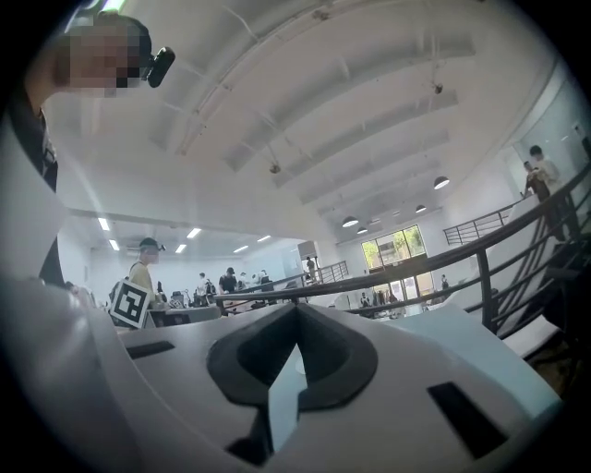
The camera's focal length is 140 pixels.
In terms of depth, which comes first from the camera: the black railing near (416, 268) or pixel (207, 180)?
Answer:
black railing near (416, 268)
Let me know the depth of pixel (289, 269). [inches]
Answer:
244.8
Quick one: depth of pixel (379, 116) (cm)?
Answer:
228.4
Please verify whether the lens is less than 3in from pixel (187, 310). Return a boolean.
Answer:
False
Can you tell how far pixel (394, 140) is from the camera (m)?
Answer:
2.929
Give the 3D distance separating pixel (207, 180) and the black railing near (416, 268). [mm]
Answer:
3130
